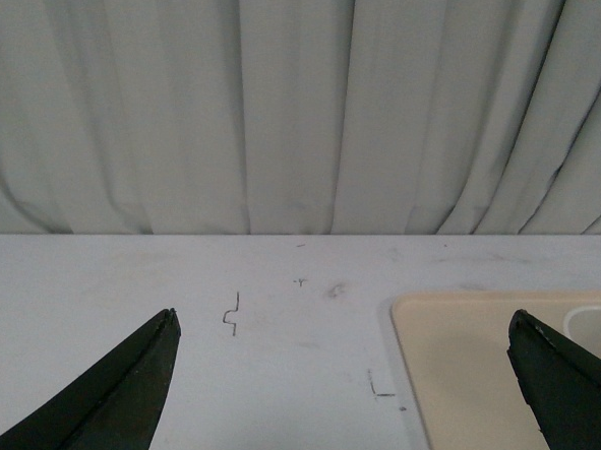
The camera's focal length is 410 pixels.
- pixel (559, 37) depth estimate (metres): 0.443
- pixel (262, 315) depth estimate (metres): 0.462
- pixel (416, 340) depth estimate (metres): 0.429
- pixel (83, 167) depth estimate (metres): 0.521
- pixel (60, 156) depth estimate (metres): 0.510
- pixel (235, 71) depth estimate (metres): 0.462
